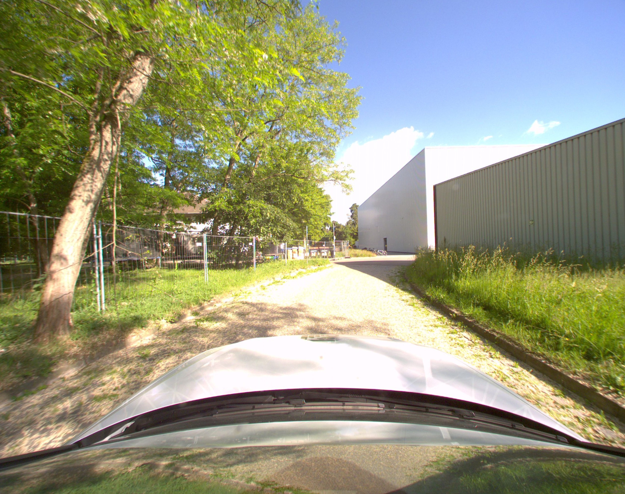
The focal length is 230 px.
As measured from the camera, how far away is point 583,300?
3.61m

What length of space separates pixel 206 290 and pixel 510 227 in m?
12.8

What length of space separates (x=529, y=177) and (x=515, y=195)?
916 millimetres

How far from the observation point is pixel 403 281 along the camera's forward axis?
976 cm

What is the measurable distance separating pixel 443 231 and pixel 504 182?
5580 mm

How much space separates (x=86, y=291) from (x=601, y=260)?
1541 cm

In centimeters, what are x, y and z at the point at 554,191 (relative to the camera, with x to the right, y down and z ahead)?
(881, -198, 866)

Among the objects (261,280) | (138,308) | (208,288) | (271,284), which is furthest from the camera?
(261,280)

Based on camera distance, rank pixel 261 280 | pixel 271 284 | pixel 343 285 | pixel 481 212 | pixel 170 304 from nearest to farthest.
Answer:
1. pixel 170 304
2. pixel 343 285
3. pixel 271 284
4. pixel 261 280
5. pixel 481 212

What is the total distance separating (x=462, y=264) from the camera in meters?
5.99

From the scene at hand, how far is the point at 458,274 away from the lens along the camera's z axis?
6.48 metres

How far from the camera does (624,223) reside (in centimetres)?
674

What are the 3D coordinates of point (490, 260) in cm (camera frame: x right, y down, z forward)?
(444, 38, 597)

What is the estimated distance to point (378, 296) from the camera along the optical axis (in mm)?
6982

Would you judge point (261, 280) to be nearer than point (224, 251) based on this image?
Yes

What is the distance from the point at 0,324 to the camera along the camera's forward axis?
3.77 meters

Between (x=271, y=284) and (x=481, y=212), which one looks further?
(x=481, y=212)

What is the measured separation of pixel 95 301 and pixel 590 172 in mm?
13714

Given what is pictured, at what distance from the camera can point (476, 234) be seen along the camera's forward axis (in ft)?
42.1

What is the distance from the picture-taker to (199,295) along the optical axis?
644cm

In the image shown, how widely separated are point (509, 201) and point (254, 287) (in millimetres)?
11880

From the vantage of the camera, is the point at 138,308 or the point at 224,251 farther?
the point at 224,251

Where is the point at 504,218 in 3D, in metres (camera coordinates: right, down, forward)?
(8.80, -1.25, 10.95)
